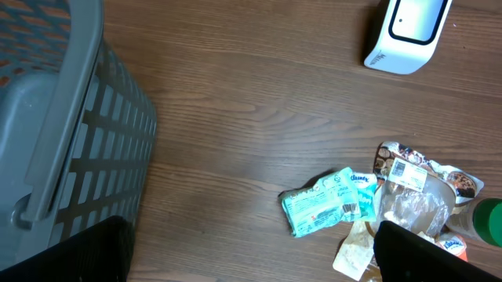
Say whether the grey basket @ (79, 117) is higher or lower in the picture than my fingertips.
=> higher
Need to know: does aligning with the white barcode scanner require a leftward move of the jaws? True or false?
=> false
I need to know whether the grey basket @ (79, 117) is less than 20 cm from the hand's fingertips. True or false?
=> true
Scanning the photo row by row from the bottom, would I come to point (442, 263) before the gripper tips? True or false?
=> true
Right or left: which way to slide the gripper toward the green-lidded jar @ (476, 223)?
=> right
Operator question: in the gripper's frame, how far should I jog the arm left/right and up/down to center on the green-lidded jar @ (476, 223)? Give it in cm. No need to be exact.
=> right: 32 / down: 19
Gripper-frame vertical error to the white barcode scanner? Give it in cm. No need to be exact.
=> up: 7
